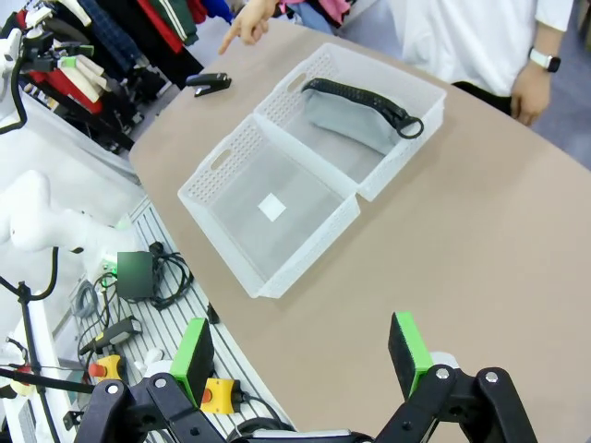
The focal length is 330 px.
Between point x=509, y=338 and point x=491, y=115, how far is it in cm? 36.1
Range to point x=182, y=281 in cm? 80.1
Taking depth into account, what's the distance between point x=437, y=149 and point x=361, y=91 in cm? 15.4
